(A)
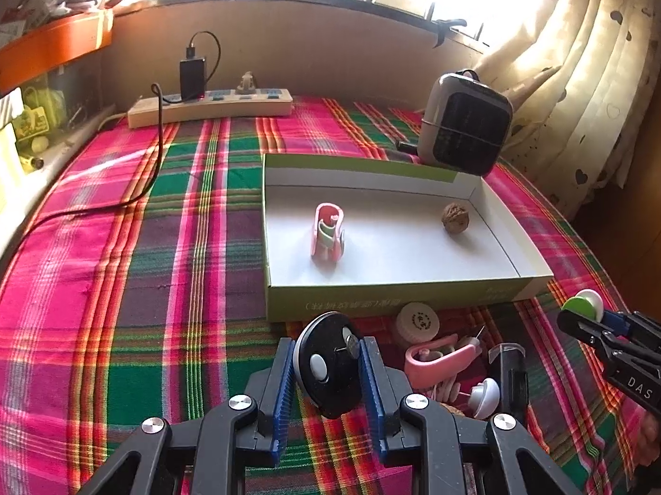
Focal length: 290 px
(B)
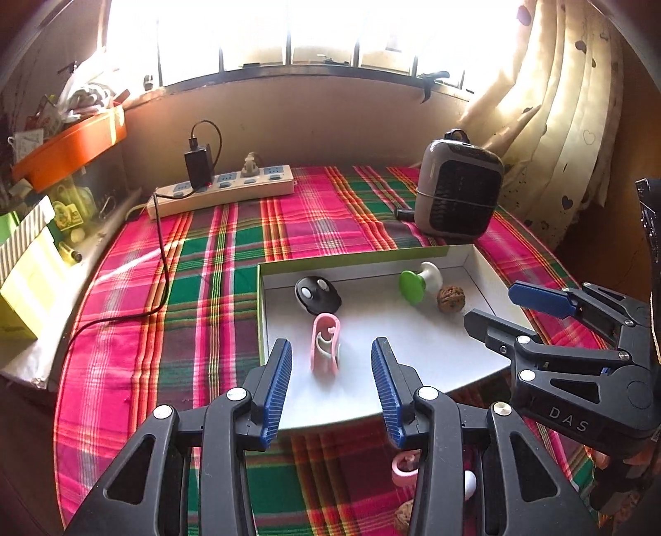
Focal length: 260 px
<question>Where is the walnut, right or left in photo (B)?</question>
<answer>Right</answer>
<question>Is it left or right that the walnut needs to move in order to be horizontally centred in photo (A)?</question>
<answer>Left</answer>
